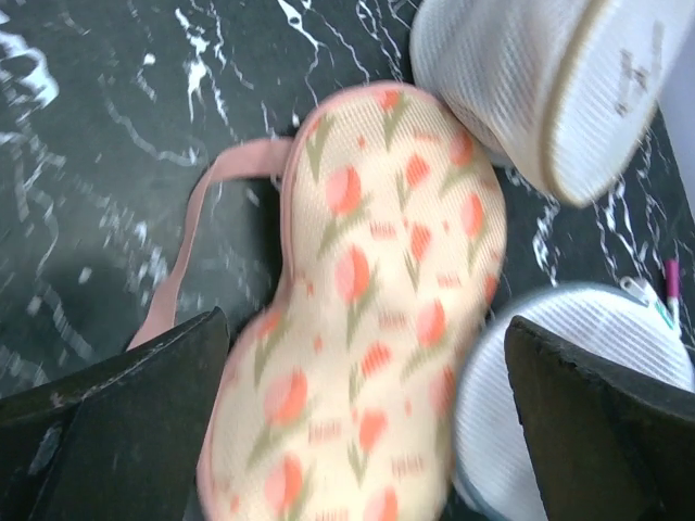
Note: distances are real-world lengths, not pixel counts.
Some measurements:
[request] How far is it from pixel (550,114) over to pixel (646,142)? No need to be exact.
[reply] 31 centimetres
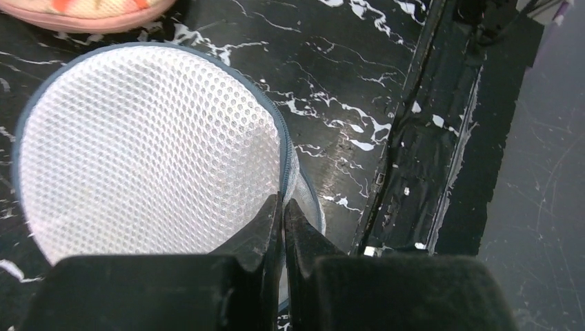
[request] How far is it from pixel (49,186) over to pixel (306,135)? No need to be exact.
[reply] 21 centimetres
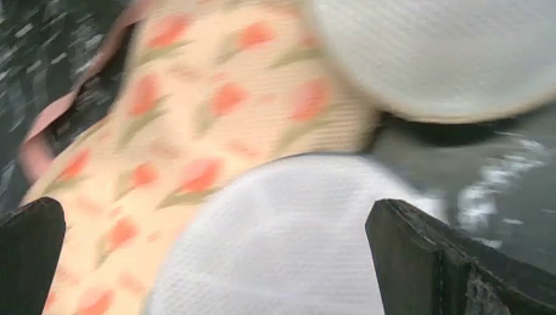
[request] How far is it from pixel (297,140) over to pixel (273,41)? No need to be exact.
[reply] 7 centimetres
